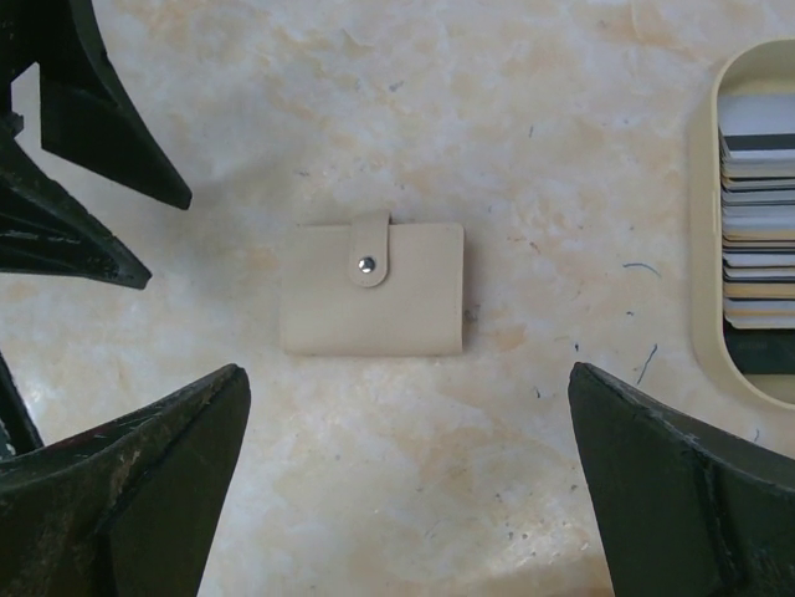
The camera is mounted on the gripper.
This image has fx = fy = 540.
Lining my fingers up with the tan card holder near 373,270 takes a sideways move of 2.4 centimetres to the left.
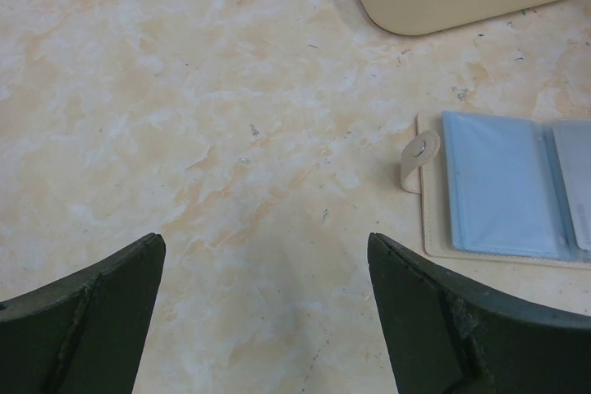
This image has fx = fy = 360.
Lining my fingers up with the grey VIP card near 581,135 takes a sideways move of 20.6 centimetres to the right.
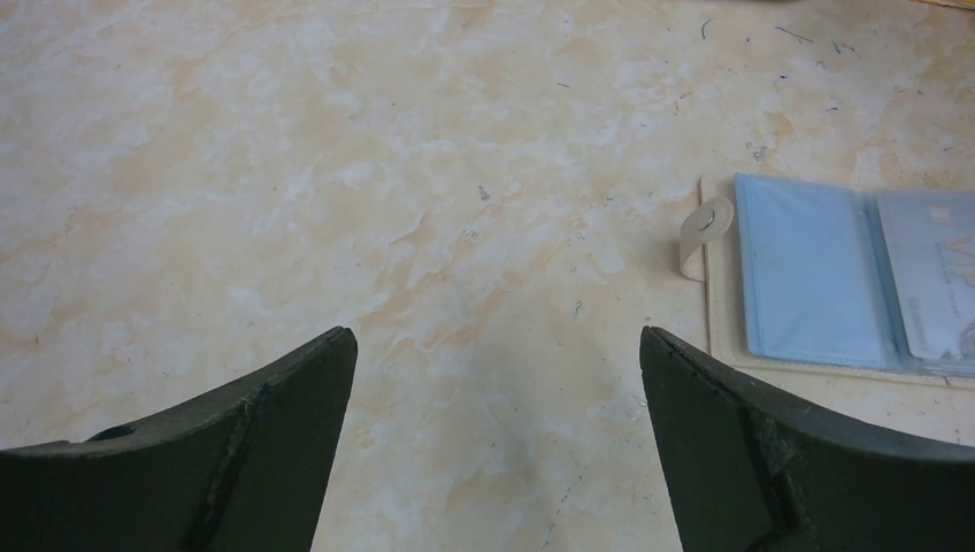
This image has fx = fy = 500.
Lining my fingers up with the grey VIP card near 926,217 takes a sideways move of 21.1 centimetres to the right.
